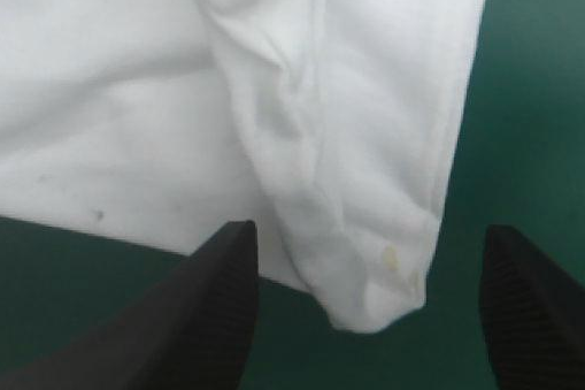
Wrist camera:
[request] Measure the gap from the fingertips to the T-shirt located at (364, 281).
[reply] 2 cm
